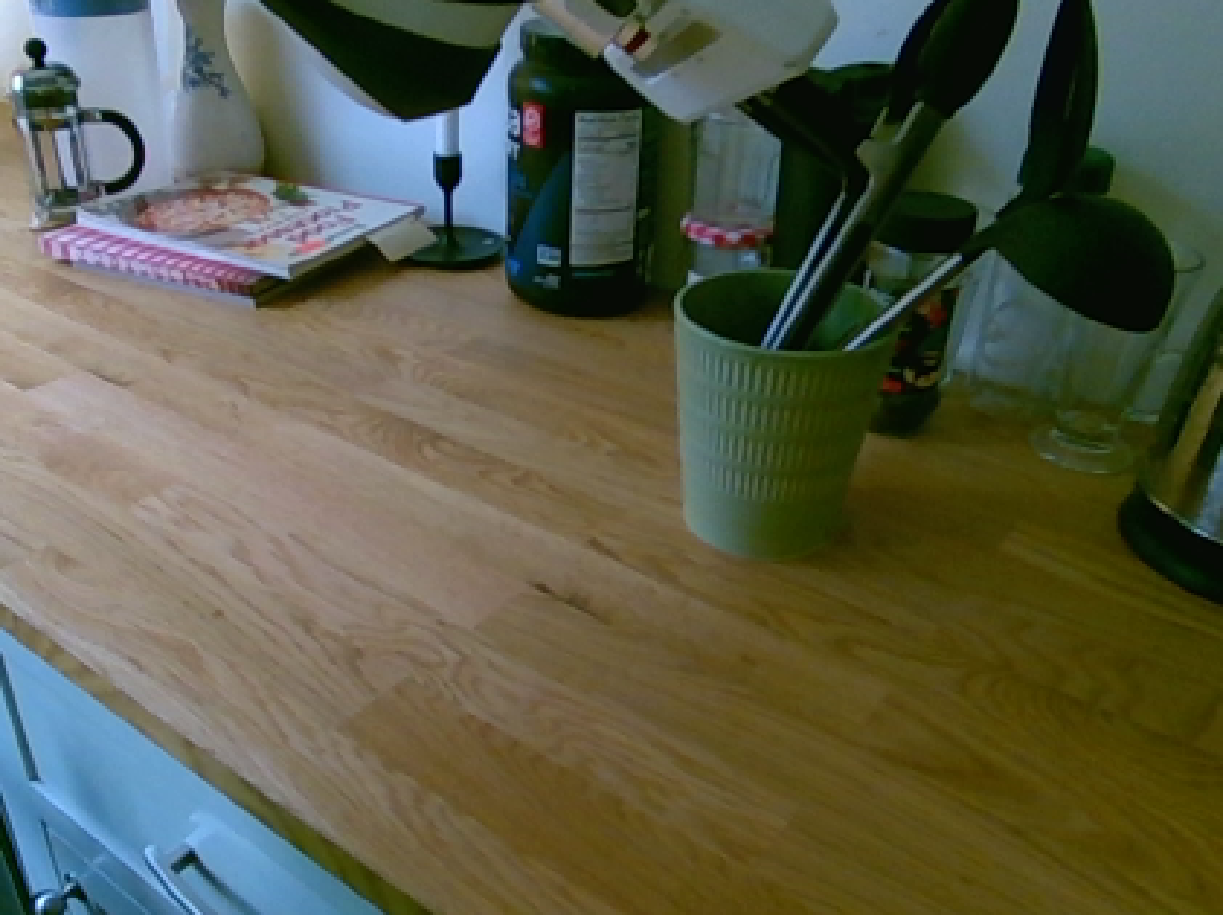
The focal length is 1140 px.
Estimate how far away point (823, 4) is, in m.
0.535
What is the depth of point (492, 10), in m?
0.511
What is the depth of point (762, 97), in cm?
62.0
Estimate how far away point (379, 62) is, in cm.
50.1
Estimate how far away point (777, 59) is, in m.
0.540
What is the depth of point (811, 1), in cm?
53.3
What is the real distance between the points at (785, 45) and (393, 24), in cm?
18.5
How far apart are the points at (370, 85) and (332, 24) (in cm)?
3.2
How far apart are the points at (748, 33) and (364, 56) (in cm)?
18.1
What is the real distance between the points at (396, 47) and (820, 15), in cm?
20.2
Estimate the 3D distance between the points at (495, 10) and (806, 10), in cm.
14.8
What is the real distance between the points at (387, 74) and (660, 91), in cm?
24.7
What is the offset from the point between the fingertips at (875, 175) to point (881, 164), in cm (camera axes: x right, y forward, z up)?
0.0, -0.9, 0.4
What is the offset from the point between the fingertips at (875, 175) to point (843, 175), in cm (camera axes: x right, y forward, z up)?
-1.9, 0.0, 0.0
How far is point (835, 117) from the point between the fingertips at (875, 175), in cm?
4.7
